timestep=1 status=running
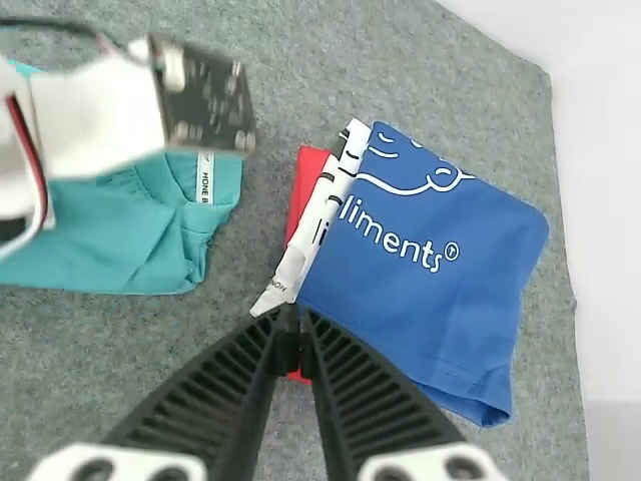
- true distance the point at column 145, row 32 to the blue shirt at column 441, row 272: 26 cm
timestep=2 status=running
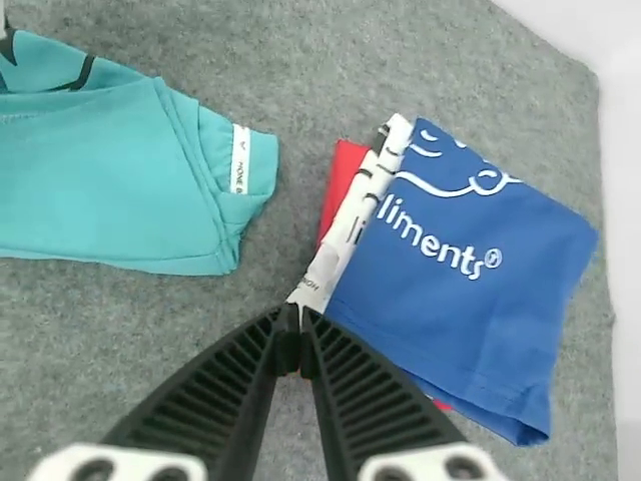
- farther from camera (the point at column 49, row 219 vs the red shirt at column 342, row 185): the red shirt at column 342, row 185
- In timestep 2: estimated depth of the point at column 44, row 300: 23 cm
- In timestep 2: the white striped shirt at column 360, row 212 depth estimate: 29 cm
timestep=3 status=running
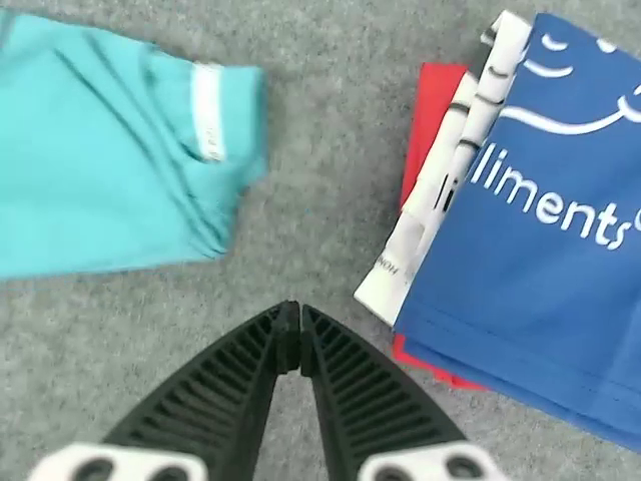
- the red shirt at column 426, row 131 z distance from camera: 24 cm
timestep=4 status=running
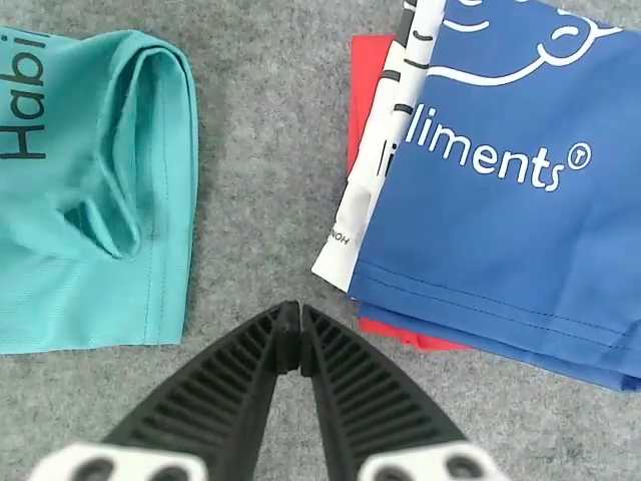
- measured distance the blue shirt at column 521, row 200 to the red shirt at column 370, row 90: 10 cm
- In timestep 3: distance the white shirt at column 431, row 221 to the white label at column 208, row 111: 12 cm
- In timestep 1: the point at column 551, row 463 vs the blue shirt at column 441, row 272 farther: the point at column 551, row 463
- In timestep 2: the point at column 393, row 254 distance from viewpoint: 27 cm
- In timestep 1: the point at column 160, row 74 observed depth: 14 cm
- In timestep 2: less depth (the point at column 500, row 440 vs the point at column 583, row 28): the point at column 500, row 440
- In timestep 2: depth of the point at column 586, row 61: 55 cm
